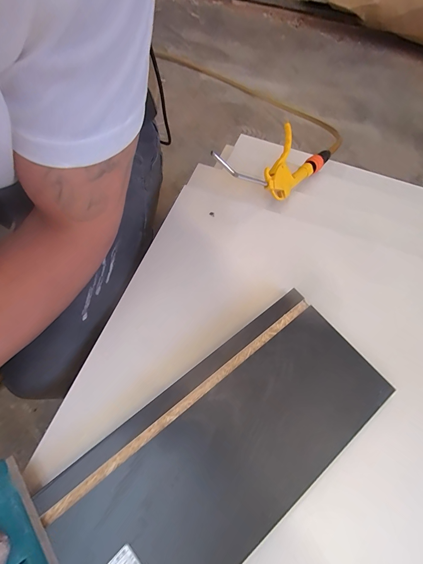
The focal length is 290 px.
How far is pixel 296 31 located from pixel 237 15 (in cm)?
25.3

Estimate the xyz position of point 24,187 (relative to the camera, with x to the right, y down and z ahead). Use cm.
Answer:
(-15.0, -7.6, 22.9)

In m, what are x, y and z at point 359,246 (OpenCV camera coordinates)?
(0.206, -0.049, 0.397)

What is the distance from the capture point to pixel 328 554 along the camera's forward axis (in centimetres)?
26.6

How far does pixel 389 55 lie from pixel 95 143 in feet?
4.417

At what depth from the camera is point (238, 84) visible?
98.1cm

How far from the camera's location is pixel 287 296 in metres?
0.360

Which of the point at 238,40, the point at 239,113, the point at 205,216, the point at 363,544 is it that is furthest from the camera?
the point at 238,40

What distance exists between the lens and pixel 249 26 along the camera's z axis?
1.141 metres

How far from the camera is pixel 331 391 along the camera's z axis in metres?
0.310

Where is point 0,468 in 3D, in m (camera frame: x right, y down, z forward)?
(-0.189, 0.167, 0.256)

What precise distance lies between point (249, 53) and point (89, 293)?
1.125 meters

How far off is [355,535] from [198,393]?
0.198 metres

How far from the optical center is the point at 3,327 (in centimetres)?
27.2

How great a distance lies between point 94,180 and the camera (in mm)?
229

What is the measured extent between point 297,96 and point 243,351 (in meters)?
1.011

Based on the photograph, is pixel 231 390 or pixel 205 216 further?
pixel 205 216

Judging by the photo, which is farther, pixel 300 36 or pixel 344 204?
pixel 300 36

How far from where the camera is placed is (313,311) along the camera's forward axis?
1.143ft

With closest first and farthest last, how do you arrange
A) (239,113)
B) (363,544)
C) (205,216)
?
(363,544) → (205,216) → (239,113)

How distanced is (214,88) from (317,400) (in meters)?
1.011

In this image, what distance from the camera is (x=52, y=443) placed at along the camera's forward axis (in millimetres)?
293

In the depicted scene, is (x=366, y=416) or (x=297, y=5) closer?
(x=366, y=416)
